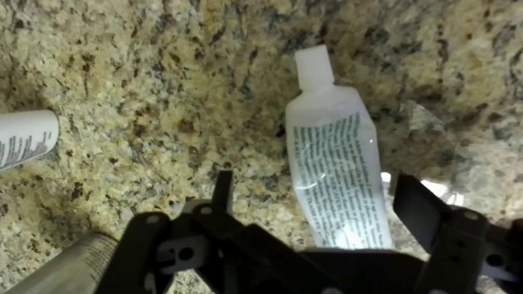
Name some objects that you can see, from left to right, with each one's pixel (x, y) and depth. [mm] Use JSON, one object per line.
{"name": "white bottle", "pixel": [25, 136], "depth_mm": 193}
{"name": "silver can", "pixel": [79, 269], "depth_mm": 206}
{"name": "white bottle", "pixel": [333, 152], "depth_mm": 150}

